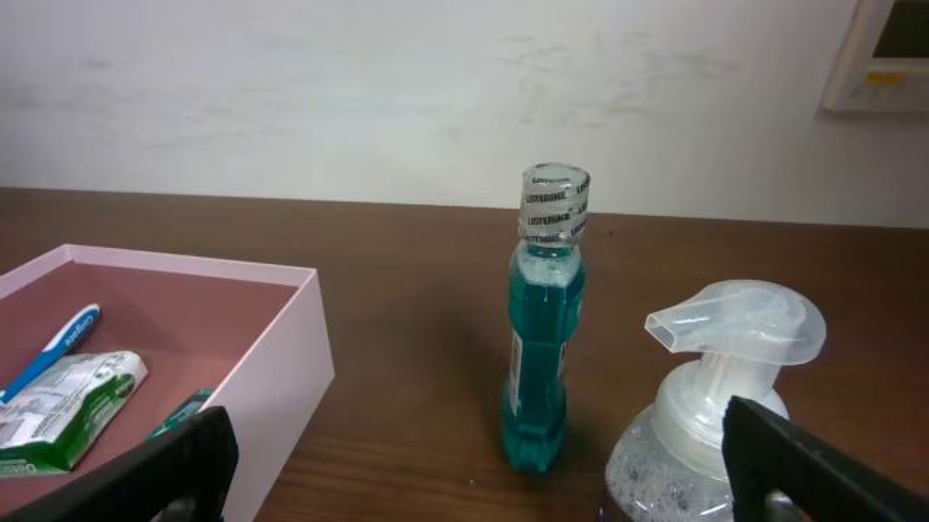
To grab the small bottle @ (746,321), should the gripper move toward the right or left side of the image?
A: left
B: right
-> B
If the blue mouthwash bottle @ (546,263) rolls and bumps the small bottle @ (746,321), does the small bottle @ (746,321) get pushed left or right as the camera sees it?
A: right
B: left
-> A
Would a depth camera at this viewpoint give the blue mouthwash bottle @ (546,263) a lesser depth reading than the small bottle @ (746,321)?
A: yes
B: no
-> B
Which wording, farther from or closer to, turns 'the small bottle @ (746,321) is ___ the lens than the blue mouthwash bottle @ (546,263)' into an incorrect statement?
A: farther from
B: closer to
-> A
